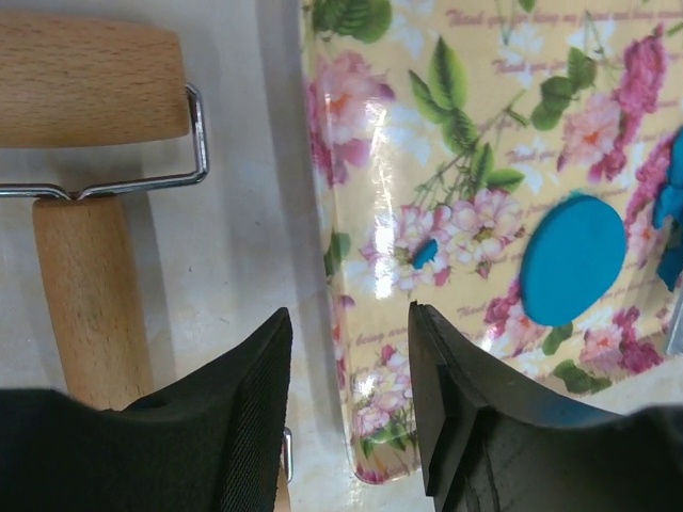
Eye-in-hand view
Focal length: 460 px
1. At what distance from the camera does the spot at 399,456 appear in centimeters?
21.7 cm
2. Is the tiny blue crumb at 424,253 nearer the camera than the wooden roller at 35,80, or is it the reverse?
the wooden roller
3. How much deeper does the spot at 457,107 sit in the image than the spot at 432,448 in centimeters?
7.2 cm
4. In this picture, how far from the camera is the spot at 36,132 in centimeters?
10.8 cm
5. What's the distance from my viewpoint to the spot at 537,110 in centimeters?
18.2 cm
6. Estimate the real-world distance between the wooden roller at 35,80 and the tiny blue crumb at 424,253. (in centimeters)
13.5 cm
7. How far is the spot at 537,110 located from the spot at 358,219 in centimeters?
8.6 cm
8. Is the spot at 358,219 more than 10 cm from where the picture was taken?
yes
